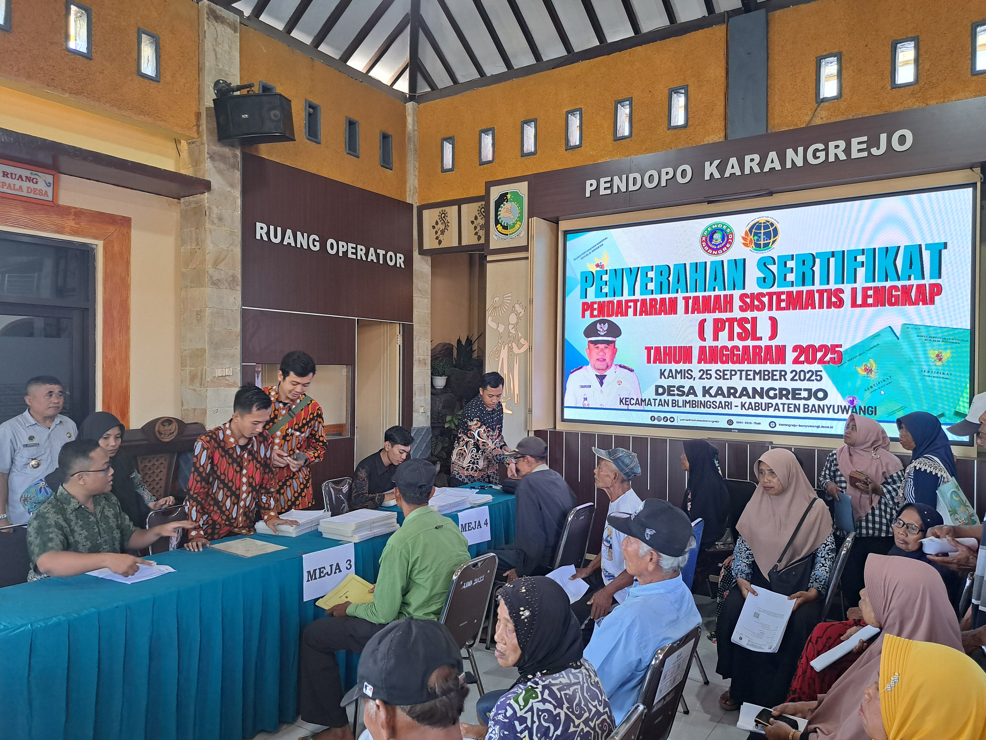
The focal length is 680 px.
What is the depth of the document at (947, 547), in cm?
255.0
